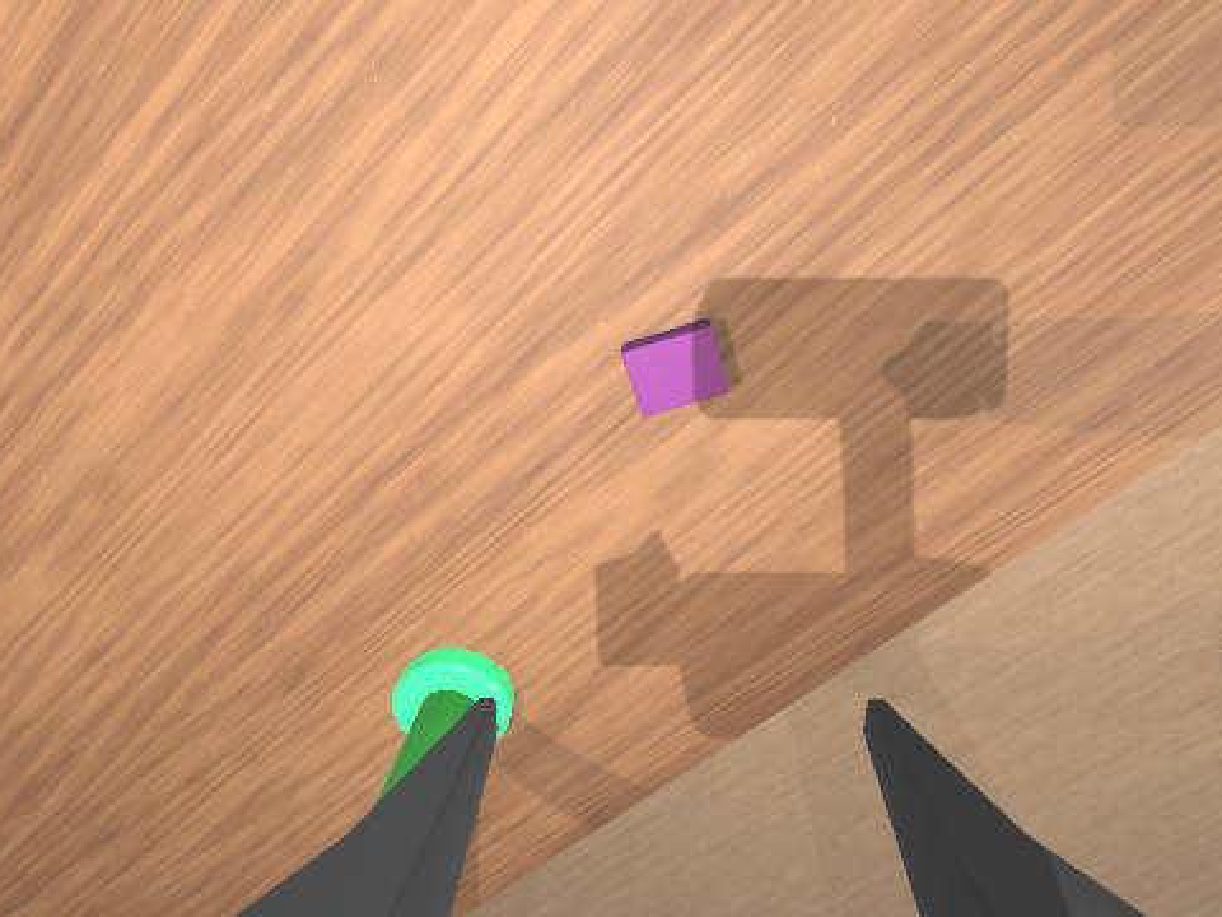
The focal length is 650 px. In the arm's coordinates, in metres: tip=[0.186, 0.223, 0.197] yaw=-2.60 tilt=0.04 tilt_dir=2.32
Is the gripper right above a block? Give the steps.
Block: pixel (675, 368)
Going straight down, the gripper lands at: (665, 350)
Offset right in the picture ~ 0.006 m
Offset up in the picture ~ -0.011 m
Picture right, in the arm's axes = (cos(yaw), sin(yaw)) = (cos(-2.60), sin(-2.60)) = (-0.857, -0.516)
Picture up, in the arm's axes = (-sin(yaw), cos(yaw)) = (0.516, -0.857)
Move = offset right * picture right + offset up * picture up = 0.006 * (-0.857, -0.516) + (-0.011) * (0.516, -0.857) = (-0.011, 0.006) m
Goal = tip + move = (0.186, 0.223) + (-0.011, 0.006) = (0.175, 0.229) m
Length of the move = sqrt((-0.011)**2 + 0.006**2) = 0.013 m
Lined up (within 0.02 m)? 0.013 < 0.02, so yes
